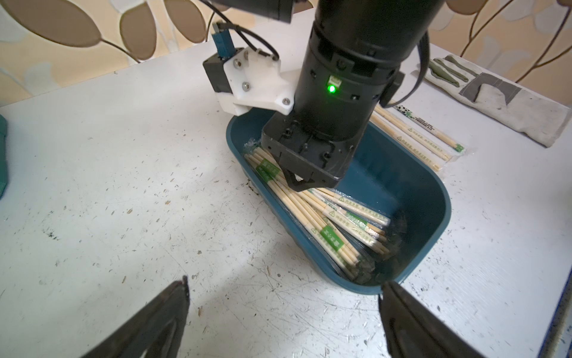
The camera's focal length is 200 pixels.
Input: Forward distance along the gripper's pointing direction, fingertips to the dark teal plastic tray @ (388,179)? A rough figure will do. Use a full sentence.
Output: The remaining forward travel before the fingers are even with the dark teal plastic tray @ (388,179) is 17 cm.
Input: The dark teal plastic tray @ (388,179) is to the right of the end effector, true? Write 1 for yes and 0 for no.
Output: 1
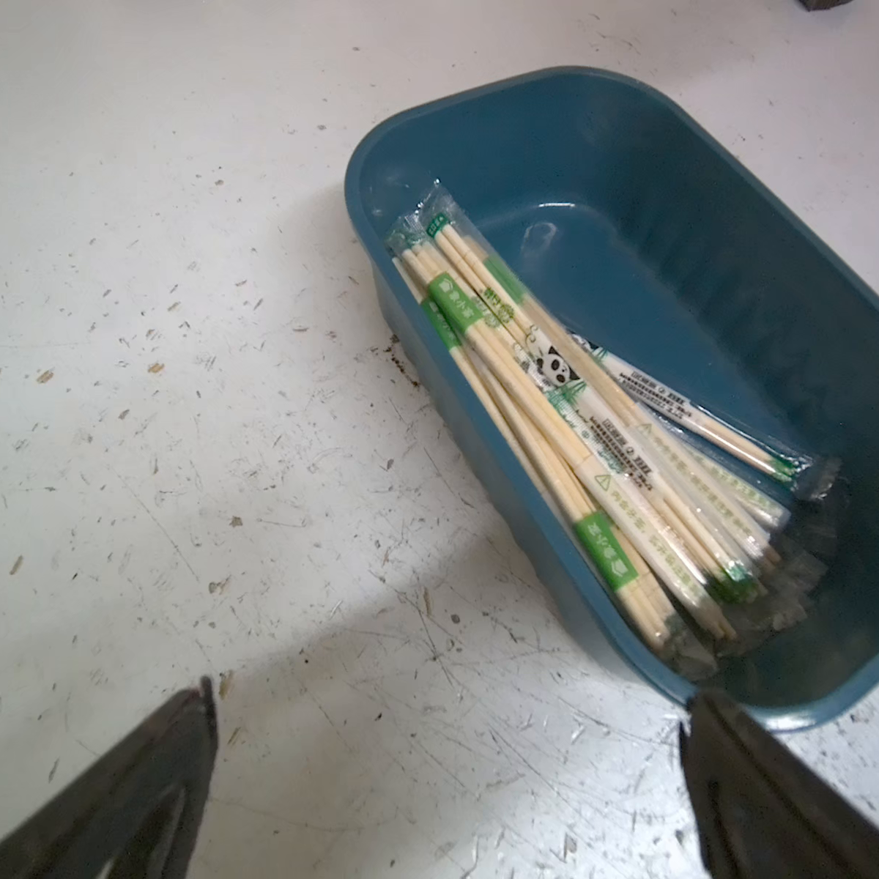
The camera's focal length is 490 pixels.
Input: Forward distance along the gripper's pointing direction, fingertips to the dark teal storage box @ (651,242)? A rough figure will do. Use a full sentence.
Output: The remaining forward travel before the fingers are even with the dark teal storage box is 22 cm.
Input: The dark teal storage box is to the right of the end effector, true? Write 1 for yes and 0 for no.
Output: 1
